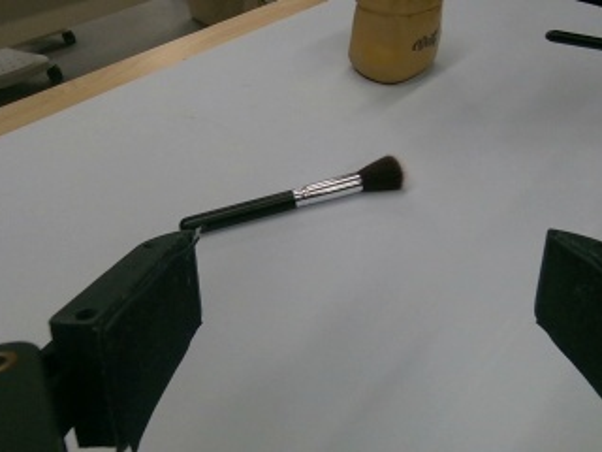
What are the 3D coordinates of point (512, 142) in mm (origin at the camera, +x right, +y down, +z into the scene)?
(160, -63, 298)

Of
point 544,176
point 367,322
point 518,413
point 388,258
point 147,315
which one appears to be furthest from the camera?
point 544,176

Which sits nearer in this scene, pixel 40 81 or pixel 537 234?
pixel 537 234

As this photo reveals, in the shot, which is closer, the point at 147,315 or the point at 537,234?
the point at 147,315

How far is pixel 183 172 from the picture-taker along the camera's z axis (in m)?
0.31

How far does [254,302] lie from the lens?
22.7 centimetres

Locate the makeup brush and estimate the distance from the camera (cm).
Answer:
(298, 198), 26.5 cm

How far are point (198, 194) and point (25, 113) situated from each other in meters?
0.25

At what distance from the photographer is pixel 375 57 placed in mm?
350

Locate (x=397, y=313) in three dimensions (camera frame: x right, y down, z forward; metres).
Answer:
(0.051, 0.046, 0.213)

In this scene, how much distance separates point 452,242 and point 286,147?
144mm

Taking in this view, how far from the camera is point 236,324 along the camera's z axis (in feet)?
0.72

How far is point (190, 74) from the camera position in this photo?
40.4cm

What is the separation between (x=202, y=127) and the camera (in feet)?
1.13

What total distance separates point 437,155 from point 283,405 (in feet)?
0.67

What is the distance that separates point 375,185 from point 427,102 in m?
0.12

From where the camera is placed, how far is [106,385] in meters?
0.07

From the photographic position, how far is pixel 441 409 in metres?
0.18
